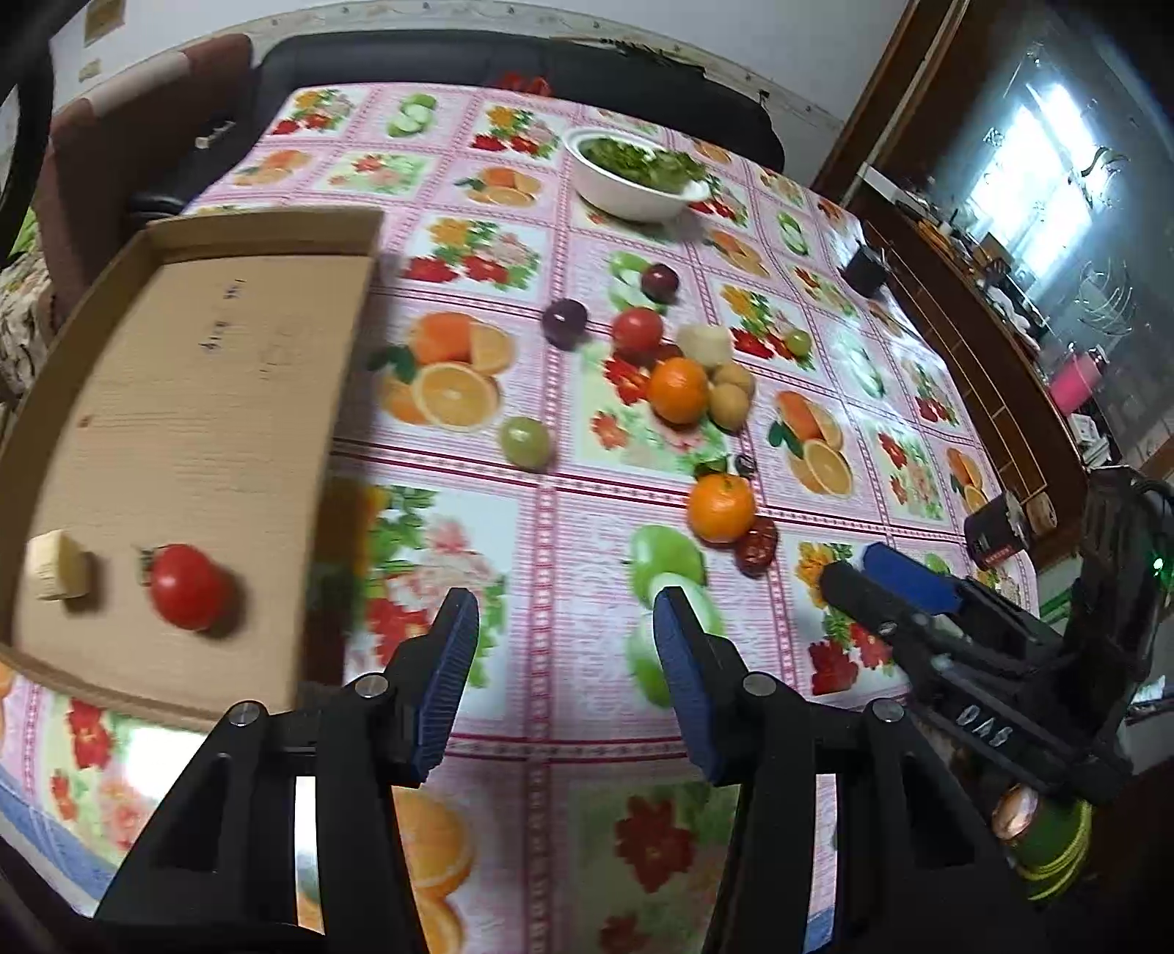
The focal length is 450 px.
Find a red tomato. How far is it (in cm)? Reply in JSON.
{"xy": [188, 588], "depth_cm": 11.5}
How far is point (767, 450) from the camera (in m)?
0.27
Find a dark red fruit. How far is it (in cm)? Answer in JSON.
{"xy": [758, 545], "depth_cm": 20.4}
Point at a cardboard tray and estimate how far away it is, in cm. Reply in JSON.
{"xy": [221, 412], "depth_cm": 17.6}
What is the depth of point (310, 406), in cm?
19.4
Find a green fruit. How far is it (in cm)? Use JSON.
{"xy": [525, 441], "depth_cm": 20.3}
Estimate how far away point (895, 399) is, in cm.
35.5
